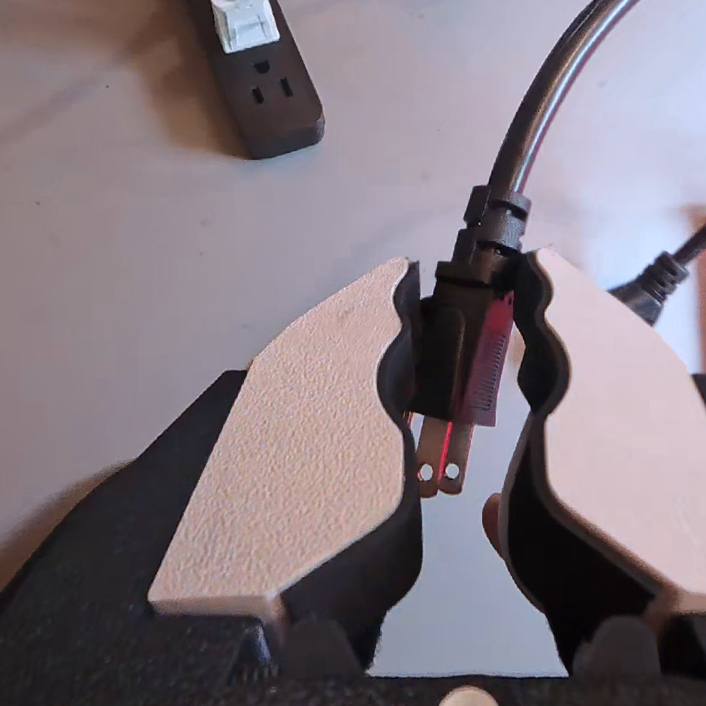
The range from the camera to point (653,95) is 29.4 cm.
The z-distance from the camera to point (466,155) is 29.7 cm.
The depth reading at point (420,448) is 13.9 cm.
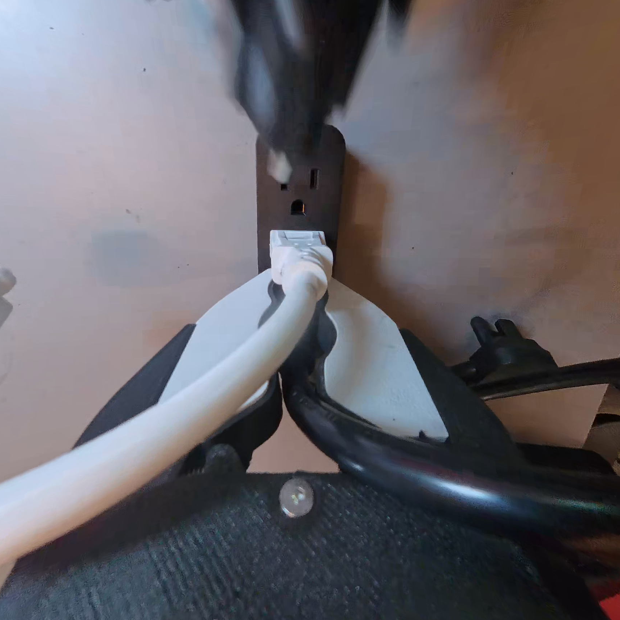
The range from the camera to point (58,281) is 15.6 cm.
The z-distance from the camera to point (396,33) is 12.5 cm.
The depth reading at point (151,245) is 15.4 cm.
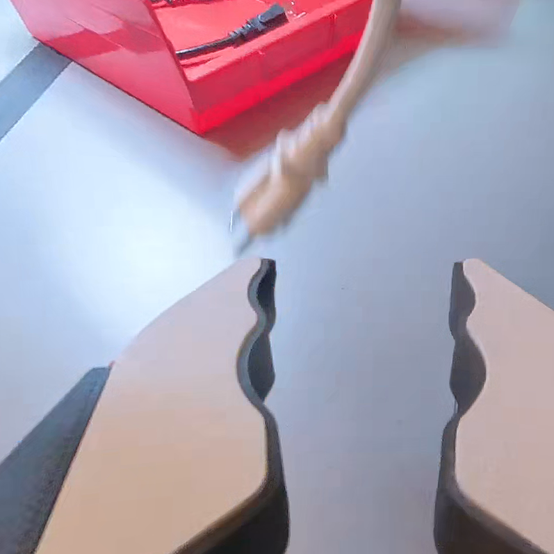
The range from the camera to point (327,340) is 29.6 cm.
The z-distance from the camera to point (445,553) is 7.3 cm.
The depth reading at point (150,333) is 10.5 cm.
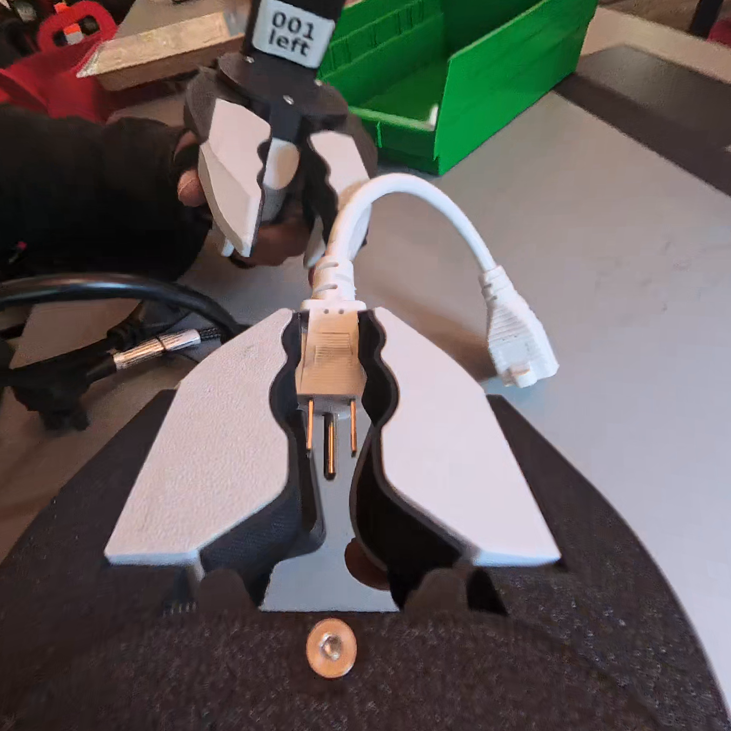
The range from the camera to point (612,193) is 35.3 cm.
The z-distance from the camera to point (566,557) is 6.6 cm.
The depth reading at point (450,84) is 32.8 cm.
